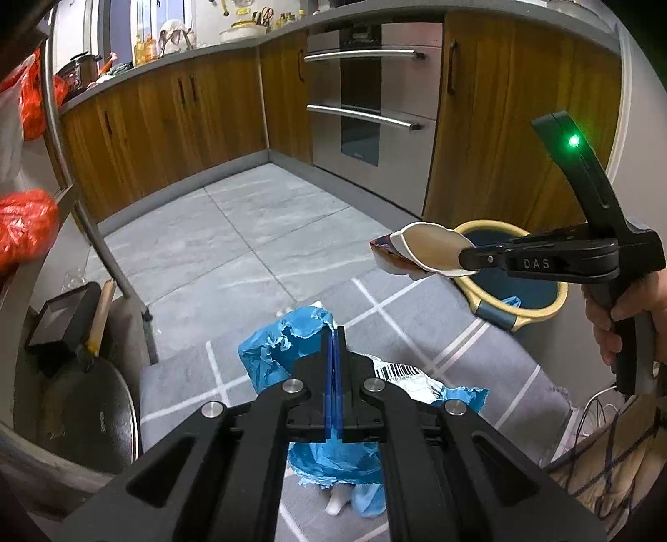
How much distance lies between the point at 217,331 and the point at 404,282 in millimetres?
489

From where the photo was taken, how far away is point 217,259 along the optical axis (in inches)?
32.62

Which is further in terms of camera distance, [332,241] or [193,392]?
[332,241]

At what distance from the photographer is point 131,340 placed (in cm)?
45.5

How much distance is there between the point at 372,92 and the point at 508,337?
74.7cm

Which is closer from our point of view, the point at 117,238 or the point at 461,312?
the point at 461,312

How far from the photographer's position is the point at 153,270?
0.803 m

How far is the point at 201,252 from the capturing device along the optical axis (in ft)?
2.834

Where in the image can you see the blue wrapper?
(288, 354)

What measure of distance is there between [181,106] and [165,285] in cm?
91.1

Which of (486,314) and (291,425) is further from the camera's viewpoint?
(486,314)

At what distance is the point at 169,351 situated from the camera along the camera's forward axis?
56.8 cm

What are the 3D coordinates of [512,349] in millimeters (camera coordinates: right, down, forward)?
(271, 112, 299)

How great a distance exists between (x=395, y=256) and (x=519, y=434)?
0.285 meters

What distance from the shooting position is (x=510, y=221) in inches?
19.94

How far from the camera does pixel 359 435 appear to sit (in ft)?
0.210

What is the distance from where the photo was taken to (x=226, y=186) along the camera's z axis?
1261 mm

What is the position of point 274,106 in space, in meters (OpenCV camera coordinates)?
(-0.293, -0.875, 1.112)
